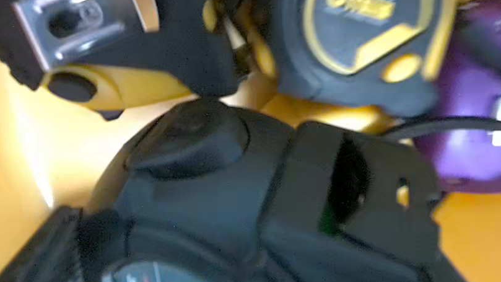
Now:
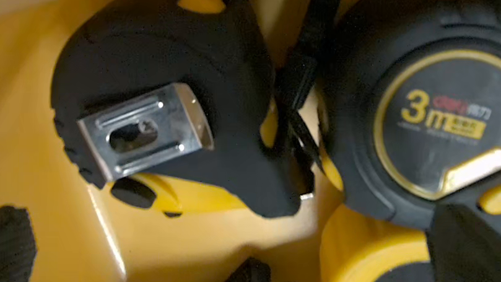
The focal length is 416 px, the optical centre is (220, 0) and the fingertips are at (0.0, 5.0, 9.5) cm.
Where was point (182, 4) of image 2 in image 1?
out of view
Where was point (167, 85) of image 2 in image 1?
out of view
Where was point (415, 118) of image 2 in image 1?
[339, 1]
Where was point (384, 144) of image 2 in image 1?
[313, 26]
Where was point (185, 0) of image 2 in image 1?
out of view
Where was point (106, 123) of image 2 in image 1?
[46, 6]
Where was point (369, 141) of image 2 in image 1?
[301, 24]
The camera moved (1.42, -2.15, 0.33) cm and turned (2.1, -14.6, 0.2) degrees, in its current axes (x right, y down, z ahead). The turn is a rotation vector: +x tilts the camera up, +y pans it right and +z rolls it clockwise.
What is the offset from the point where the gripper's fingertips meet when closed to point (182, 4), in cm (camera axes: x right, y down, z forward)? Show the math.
Same point in image 1: out of view, so can't triangulate
Depth ≈ 10.6 cm
Right of the camera = (x − centre x) × depth ÷ focal length = (182 − 220) × 10.6 ÷ 416 = -1.0 cm
Down from the camera = (y − centre y) × depth ÷ focal length = (4 − 0) × 10.6 ÷ 416 = 0.1 cm
Offset = (right, down, depth) − fingertips = (-1.0, 0.1, 10.6) − (0.0, 5.0, 9.5) = (-1.0, -4.9, 1.1) cm
Between the fingers? no
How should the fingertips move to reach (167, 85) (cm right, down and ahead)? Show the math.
Same point in image 1: out of view, so can't triangulate
Depth ≈ 10.2 cm
Right of the camera = (x − centre x) × depth ÷ focal length = (167 − 220) × 10.2 ÷ 416 = -1.3 cm
Down from the camera = (y − centre y) × depth ÷ focal length = (85 − 0) × 10.2 ÷ 416 = 2.1 cm
Offset = (right, down, depth) − fingertips = (-1.3, 2.1, 10.2) − (0.0, 5.0, 9.5) = (-1.3, -2.9, 0.7) cm
Between the fingers? no
